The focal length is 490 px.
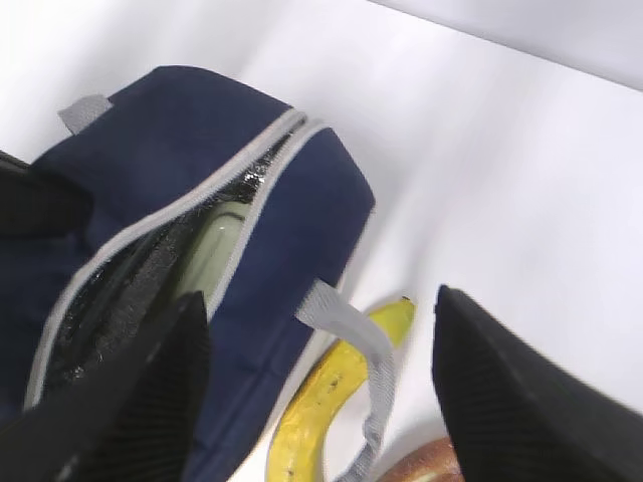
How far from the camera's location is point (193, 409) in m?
0.108

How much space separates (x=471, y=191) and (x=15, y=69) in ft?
1.484

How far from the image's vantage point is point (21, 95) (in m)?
0.485

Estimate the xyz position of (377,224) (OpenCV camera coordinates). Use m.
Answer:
(0.043, 0.002, 0.394)

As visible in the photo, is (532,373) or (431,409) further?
(431,409)

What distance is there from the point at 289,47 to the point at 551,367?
40.1 centimetres

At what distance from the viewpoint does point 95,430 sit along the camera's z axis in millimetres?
67

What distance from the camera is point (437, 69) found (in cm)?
40.7

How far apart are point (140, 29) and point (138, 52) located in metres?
0.024

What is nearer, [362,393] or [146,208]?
[146,208]

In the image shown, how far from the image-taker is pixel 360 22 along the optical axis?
0.427 meters

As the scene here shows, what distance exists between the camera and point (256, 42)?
0.444 metres

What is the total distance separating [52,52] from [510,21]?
425 mm

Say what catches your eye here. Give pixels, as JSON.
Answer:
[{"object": "lunch box", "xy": [213, 250]}]

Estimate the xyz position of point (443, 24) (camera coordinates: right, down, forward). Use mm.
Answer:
(100, -165, 412)

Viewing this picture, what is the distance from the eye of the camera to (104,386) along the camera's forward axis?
0.259 ft

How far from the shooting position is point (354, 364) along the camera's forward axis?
376mm

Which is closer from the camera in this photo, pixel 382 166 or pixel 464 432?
pixel 464 432
